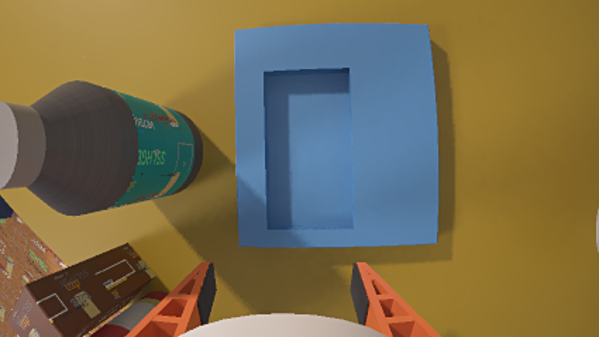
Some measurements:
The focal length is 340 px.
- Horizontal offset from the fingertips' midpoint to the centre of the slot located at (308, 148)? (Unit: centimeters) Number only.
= 5.9
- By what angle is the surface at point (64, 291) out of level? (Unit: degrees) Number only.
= 90
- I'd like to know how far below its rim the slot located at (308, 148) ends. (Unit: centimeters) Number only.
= 1.2
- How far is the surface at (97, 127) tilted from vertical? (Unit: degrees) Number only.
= 32
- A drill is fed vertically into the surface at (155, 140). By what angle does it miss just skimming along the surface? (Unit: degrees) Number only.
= 0
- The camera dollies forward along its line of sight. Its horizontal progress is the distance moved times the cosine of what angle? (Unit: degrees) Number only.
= 86
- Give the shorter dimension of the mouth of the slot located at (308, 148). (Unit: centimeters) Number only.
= 5.0
